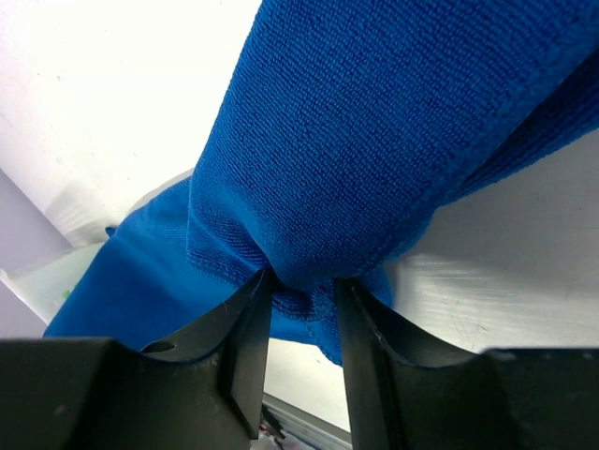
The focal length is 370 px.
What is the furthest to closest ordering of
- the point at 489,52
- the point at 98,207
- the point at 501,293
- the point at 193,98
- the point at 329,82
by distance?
the point at 98,207 → the point at 193,98 → the point at 501,293 → the point at 329,82 → the point at 489,52

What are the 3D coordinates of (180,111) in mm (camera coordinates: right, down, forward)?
(-62, -59, 180)

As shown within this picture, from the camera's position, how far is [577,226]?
9.9 cm

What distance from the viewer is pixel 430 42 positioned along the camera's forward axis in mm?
66

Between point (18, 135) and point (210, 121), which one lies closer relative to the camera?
point (210, 121)

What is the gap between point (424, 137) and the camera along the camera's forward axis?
7.6 cm

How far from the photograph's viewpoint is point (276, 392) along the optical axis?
42.7cm

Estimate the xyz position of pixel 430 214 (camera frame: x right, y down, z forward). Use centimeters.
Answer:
(2.9, -0.4, 8.8)

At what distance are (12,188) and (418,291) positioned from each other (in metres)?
0.768

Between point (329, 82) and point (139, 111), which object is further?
point (139, 111)

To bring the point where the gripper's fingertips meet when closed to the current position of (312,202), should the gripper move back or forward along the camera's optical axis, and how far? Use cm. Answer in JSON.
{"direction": "back", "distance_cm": 4.7}

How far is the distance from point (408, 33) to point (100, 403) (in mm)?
73

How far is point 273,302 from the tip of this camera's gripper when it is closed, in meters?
0.017

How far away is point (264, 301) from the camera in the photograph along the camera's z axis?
116 mm

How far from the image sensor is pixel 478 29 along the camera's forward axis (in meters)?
0.061

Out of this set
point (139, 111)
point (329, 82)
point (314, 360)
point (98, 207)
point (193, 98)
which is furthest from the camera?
point (98, 207)

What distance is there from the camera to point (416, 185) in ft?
0.272

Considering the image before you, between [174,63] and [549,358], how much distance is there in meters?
0.171

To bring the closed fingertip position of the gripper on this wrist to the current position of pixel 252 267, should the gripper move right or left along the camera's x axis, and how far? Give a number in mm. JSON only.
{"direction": "left", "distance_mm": 20}

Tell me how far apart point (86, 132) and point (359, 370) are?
28.2 cm

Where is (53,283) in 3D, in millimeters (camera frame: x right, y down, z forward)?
(-263, 55, 378)

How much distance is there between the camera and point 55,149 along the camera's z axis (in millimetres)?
350

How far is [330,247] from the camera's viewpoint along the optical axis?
10.8 centimetres

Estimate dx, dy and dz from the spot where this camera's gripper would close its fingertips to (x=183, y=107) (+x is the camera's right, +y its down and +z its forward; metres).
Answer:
(-0.058, -0.077, 0.026)

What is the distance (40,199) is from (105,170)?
374 millimetres

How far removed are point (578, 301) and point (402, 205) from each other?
2.83 inches

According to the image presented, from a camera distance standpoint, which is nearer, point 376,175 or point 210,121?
point 376,175
